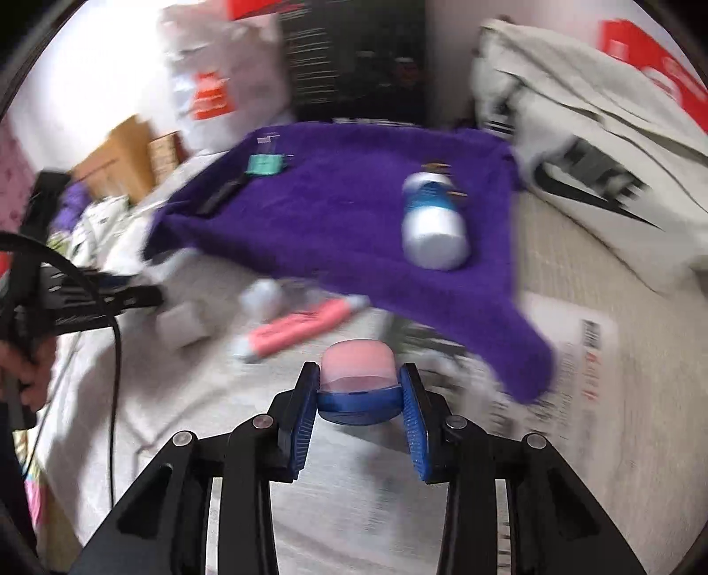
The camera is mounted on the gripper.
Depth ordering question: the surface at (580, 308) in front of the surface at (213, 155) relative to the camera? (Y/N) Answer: Y.
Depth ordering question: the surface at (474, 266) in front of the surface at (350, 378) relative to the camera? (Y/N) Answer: N.
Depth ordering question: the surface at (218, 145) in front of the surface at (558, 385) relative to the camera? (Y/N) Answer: N.
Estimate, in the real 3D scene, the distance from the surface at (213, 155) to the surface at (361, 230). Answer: Close to 37 cm.
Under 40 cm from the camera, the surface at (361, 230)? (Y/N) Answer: Y.
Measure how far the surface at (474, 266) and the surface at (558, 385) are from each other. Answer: Straight line: 10 cm.
